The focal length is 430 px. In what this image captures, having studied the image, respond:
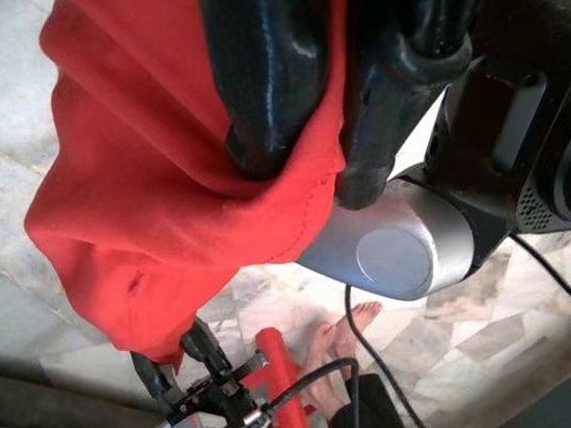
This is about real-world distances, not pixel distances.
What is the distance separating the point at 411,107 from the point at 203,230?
0.046 meters

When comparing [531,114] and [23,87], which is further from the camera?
[23,87]

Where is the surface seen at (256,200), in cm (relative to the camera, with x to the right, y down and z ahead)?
(-0.5, -0.2, 7.4)

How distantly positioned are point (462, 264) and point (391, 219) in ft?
0.192

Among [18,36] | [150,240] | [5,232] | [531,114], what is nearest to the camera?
[150,240]

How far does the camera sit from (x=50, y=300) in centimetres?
101.9

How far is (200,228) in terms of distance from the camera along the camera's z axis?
86 mm

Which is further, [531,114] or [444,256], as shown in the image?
[444,256]

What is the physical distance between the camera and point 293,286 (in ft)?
4.054

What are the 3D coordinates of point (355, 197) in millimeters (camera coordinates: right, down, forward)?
(13, -3, 81)

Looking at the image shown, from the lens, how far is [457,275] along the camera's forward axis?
299 mm

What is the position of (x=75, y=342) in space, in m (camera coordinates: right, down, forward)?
(-0.543, 0.334, 1.108)

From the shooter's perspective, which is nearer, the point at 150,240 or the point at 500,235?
the point at 150,240

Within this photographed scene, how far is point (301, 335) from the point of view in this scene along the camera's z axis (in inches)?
53.58

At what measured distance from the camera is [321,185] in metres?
0.074

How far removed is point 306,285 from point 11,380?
0.766m

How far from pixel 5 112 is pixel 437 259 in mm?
823

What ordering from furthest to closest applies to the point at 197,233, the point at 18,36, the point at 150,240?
the point at 18,36 > the point at 150,240 > the point at 197,233

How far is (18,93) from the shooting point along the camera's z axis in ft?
2.563

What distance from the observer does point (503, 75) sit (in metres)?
0.200

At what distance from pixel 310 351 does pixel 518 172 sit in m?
1.133

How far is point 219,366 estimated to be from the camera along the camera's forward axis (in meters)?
0.298
